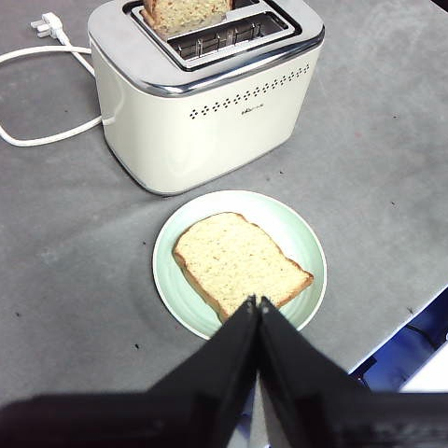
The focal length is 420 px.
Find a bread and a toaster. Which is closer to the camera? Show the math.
Bread: pixel (226, 256), depth ≈ 48.7 cm
Toaster: pixel (203, 100), depth ≈ 41.5 cm
Compare the depths: 41.5 < 48.7
Closer to the camera: toaster
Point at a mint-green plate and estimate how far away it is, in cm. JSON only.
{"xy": [280, 221], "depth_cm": 53.3}
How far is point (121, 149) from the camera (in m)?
0.506
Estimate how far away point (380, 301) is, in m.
0.513
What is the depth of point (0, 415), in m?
0.055
